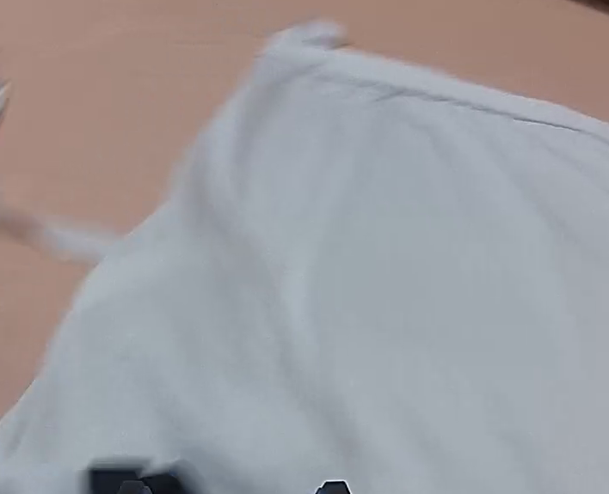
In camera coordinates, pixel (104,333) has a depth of 7 inches.
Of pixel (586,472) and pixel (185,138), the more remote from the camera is pixel (185,138).
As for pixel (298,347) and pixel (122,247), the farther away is pixel (122,247).
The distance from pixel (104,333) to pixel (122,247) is 2 inches.
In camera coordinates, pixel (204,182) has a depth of 10 inches.
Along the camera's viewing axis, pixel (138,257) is 8 inches out.
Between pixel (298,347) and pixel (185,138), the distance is 6 inches.
